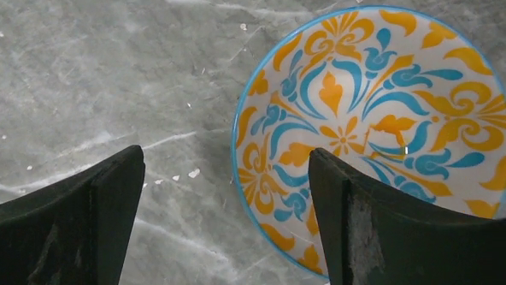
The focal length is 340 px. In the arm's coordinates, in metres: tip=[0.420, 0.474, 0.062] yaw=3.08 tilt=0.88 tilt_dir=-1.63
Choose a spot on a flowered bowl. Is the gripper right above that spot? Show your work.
Flowered bowl: at (378, 85)
Going straight down, the gripper lands at: (231, 150)
Offset right in the image: about 0.078 m
Offset up in the image: about 0.032 m
Image right, in the arm's axes = (cos(yaw), sin(yaw)) = (cos(3.08), sin(3.08)) = (-0.998, 0.062)
Image up, in the arm's axes = (-sin(yaw), cos(yaw)) = (-0.062, -0.998)
Move = offset right * image right + offset up * image up = 0.078 * (-0.998, 0.062) + 0.032 * (-0.062, -0.998) = (-0.080, -0.027) m
Target = tip + move = (0.420, 0.474) + (-0.080, -0.027) = (0.340, 0.447) m
Length of the move = sqrt((-0.080)^2 + (-0.027)^2) = 0.084 m
Lined up (within 0.02 m)? 0.084 >= 0.02, so no
